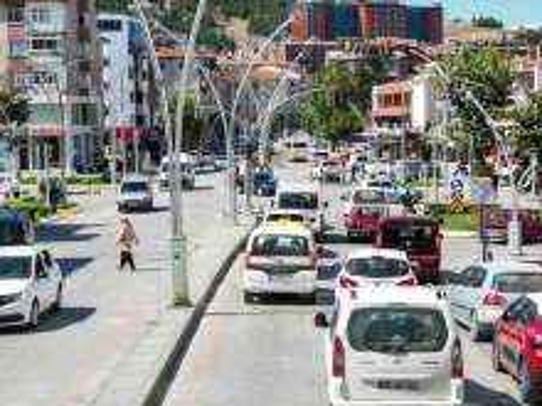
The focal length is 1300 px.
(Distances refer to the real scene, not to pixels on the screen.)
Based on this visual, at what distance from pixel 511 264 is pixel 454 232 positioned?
32413 mm

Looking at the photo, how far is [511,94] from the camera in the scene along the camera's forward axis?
4473 cm

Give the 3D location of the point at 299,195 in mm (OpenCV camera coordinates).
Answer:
(1111, -289, 51547)

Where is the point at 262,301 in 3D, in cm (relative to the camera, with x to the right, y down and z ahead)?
(-21, 235, 3090)

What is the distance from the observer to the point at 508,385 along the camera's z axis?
782 inches

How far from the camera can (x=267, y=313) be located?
1127 inches

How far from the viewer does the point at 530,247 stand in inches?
1951

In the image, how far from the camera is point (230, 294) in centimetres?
3253

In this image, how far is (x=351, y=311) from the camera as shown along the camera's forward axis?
16115 millimetres

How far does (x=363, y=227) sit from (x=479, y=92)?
7.96 m

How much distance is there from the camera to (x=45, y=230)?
5645 centimetres

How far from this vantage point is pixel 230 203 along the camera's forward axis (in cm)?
6485

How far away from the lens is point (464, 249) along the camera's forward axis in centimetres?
4771

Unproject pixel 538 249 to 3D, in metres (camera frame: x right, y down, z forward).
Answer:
(9.92, 1.75, 48.66)

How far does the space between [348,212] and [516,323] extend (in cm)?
3095
